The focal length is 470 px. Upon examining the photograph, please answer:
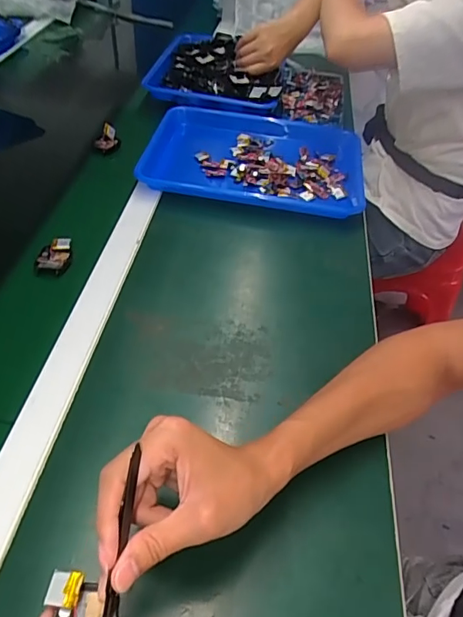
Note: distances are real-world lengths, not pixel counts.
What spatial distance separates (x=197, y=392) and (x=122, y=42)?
1.512 m

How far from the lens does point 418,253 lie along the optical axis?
3.219 feet

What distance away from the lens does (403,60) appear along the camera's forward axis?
2.331 ft

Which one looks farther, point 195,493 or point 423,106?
point 423,106

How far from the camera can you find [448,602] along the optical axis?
0.470 m

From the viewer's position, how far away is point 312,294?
567 mm

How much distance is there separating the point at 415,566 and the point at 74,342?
46.8cm

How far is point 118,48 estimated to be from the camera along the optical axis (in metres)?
1.617

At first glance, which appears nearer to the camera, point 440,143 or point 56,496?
point 56,496

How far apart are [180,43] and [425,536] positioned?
122.3cm

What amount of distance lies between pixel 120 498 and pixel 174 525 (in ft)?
0.127

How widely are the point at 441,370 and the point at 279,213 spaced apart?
33.8 centimetres

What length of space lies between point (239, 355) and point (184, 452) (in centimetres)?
20.0

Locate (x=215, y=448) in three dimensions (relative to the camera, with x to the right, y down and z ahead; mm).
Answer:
(-11, 94, 316)

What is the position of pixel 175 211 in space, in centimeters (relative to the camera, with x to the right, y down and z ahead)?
(-8.0, -13.7, 66.7)

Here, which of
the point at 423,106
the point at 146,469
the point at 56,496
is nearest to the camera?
the point at 146,469

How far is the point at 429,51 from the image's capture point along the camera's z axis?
717 mm

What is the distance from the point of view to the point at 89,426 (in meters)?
0.430

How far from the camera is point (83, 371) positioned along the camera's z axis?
18.04 inches

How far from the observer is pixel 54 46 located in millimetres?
1231

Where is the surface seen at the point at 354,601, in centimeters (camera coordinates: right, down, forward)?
(9.0, 21.4, 34.2)

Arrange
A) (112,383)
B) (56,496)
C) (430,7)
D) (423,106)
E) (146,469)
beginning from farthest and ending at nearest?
(423,106), (430,7), (112,383), (56,496), (146,469)

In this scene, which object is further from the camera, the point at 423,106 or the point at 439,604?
the point at 423,106
